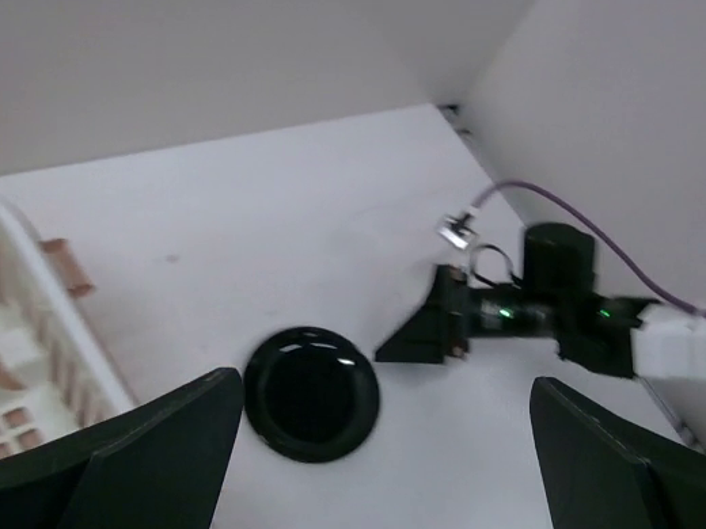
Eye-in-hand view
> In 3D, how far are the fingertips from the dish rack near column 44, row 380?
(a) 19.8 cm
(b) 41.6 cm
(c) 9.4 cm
b
